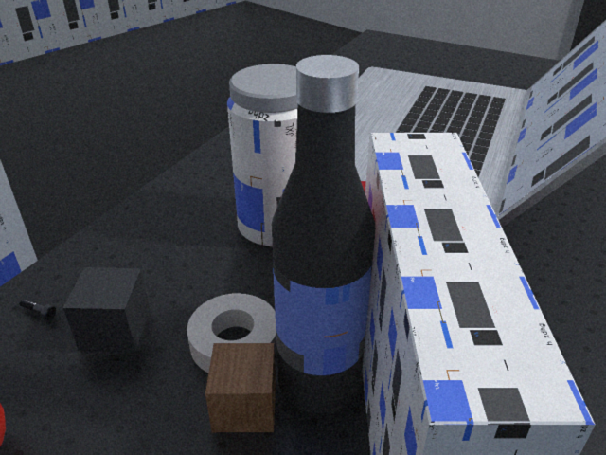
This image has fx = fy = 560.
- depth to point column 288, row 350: 0.356 m
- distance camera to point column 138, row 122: 2.773 m
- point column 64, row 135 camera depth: 2.668 m
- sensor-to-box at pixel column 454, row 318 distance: 0.229 m
